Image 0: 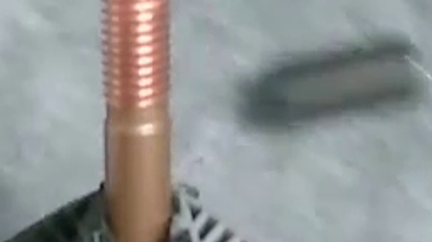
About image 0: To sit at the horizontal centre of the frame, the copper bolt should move right.
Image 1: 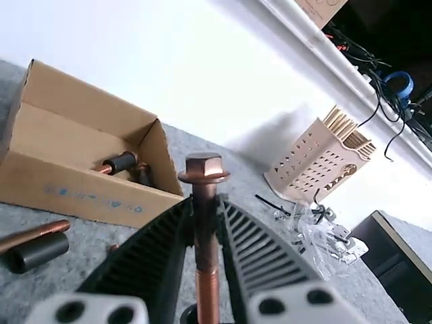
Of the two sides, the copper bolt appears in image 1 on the left.
